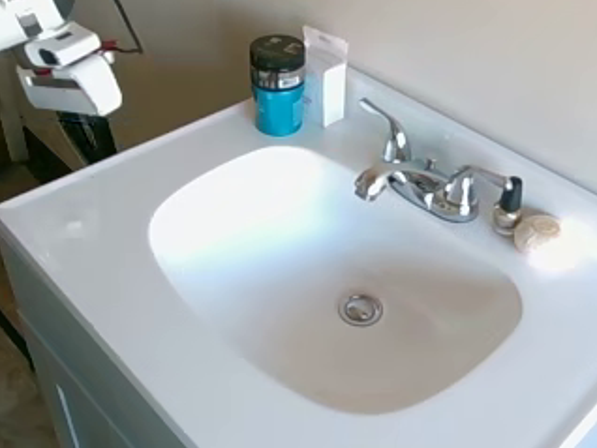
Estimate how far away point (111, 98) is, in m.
0.969
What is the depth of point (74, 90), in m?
0.979
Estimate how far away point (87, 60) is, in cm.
95.5
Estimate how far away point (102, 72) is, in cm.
96.0
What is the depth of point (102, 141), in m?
1.042
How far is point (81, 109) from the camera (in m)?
0.995
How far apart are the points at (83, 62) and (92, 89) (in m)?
0.037
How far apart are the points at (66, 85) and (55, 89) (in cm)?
3.2
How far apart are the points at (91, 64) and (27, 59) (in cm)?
8.9
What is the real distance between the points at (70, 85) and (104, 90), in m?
0.058
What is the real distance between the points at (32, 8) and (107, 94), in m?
0.155
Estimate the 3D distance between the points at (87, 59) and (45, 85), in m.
0.110
